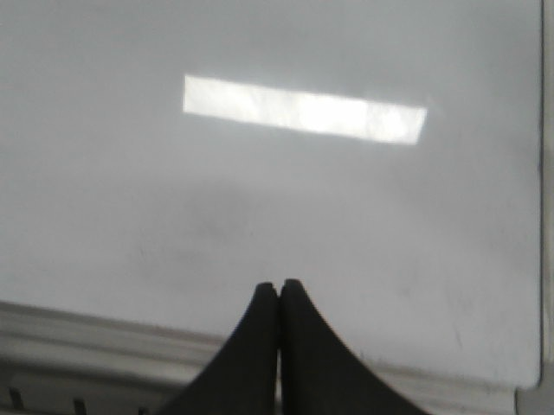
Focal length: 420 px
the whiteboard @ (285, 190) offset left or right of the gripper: Right: 0.1 inches
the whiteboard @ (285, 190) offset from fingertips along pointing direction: 3.2 inches
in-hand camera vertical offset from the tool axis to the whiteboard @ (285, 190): Up: 0.3 inches
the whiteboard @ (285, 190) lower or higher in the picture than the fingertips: Higher
